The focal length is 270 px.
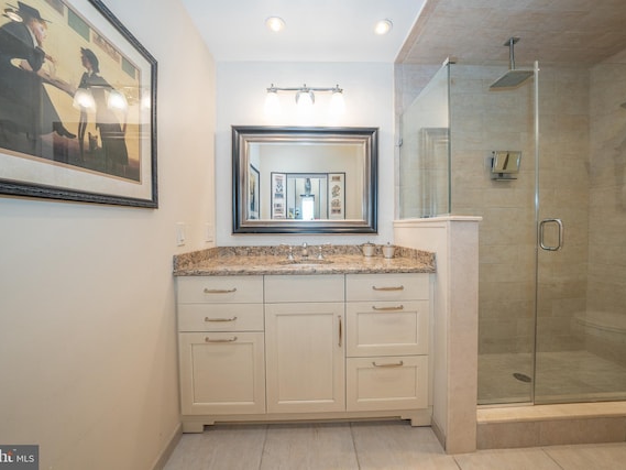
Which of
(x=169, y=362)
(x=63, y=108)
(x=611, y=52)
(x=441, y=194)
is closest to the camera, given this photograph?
(x=63, y=108)

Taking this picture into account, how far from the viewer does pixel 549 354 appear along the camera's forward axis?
206 cm

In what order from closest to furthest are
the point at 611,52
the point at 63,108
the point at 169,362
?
the point at 63,108, the point at 169,362, the point at 611,52

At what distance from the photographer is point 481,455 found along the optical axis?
1.38 m

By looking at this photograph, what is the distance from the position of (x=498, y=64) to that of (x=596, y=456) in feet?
8.28

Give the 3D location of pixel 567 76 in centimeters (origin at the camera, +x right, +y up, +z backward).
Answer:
(197, 123, -210)

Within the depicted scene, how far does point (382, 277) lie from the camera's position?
154 centimetres

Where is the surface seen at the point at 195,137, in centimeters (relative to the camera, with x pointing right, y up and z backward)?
(-76, 63, -176)

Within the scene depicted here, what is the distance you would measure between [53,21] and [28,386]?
38.3 inches

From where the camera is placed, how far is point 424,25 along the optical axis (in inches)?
67.9

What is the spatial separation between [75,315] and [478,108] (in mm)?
2765

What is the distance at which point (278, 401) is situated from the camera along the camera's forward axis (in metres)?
1.52

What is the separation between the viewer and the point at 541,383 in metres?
1.68

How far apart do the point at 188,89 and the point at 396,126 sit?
152 cm

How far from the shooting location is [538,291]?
83.8 inches

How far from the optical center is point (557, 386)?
1.66 metres

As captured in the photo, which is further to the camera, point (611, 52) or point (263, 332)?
point (611, 52)

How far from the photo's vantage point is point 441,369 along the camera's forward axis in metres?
1.46

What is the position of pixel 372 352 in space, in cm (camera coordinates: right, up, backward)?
(33, -66, -153)

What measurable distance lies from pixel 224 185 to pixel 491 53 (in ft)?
7.35

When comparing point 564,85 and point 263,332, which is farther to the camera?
point 564,85

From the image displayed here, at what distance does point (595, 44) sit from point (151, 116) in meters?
2.93
